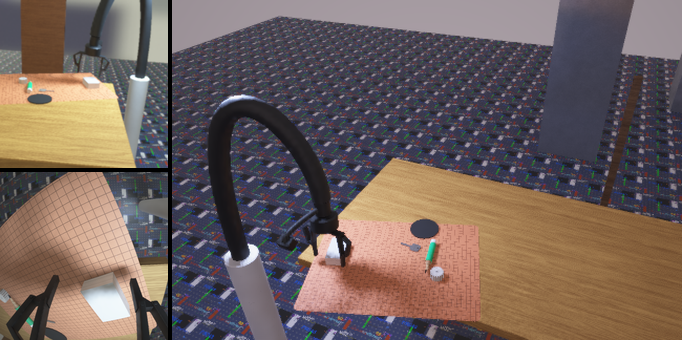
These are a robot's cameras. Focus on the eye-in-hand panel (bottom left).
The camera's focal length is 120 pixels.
Please determine how far apart the marker seen at (16, 307) and the block seen at (106, 297) are. Use mm. Answer: 254
From this vantage point, how far off is the block seen at (106, 297) (mm)? Answer: 164
Which is closer to where the photo was taken from, pixel (78, 207) or the gear seen at (3, 295)? Answer: pixel (78, 207)
Can you measure pixel (78, 270) to the gear seen at (3, 295) (mm)? Answer: 241
Can you tell how far the marker seen at (16, 307) is from the camera (mm)? Answer: 273
